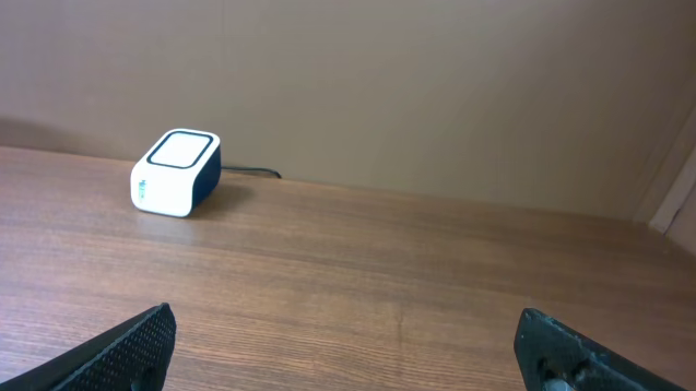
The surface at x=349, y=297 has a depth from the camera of 37.9 centimeters.
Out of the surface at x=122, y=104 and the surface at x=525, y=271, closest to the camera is the surface at x=525, y=271.
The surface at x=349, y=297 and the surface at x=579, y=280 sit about 30.9 centimeters from each other.
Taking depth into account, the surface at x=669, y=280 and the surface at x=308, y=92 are 58.6 centimeters apart.
